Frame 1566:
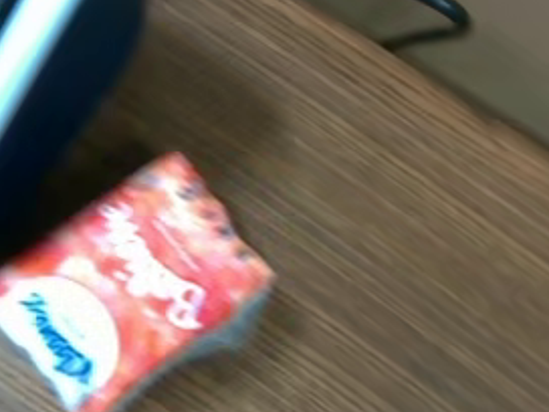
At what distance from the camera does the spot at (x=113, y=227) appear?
18.3 cm

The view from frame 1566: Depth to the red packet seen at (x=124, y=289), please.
17.7 cm

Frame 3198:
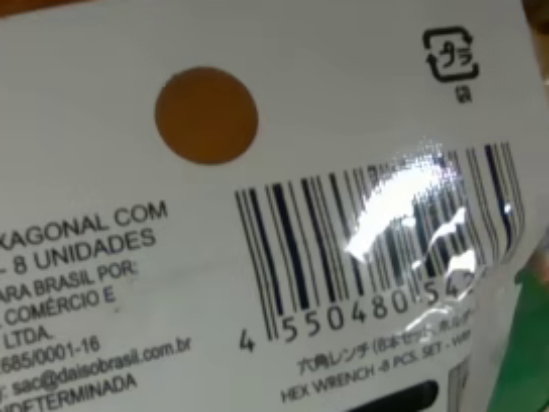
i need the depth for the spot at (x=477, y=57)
7.3 cm

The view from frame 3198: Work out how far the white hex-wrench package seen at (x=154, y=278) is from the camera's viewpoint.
6.1 cm

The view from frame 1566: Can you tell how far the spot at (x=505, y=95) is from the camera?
25.5 cm

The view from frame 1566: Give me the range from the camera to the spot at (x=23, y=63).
15.7 cm

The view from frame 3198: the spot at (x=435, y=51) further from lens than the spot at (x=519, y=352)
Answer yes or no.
no

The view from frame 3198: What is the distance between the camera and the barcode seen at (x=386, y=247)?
6.7 cm

